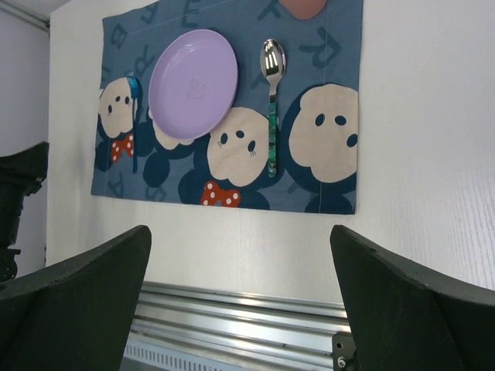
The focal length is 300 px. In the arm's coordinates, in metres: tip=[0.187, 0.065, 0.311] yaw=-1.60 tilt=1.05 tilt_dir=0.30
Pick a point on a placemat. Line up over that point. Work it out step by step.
Placemat: at (219, 169)
Going straight down, the gripper lands at: (351, 221)
Gap right in the picture ≈ -0.219 m
Gap up in the picture ≈ 0.086 m
Picture right, in the arm's axes = (cos(yaw), sin(yaw)) = (cos(-1.60), sin(-1.60)) = (-0.029, -1.000)
Picture up, in the arm's axes = (-sin(yaw), cos(yaw)) = (1.000, -0.029)
Move = gap right × picture right + gap up × picture up = -0.219 × (-0.029, -1.000) + 0.086 × (1.000, -0.029) = (0.092, 0.217) m
New position = tip + move = (0.187, 0.065) + (0.092, 0.217) = (0.279, 0.282) m
Distance to move = √(0.092² + 0.217²) = 0.236 m
Lined up already (within 0.02 m)? 0.236 ≥ 0.02, so no
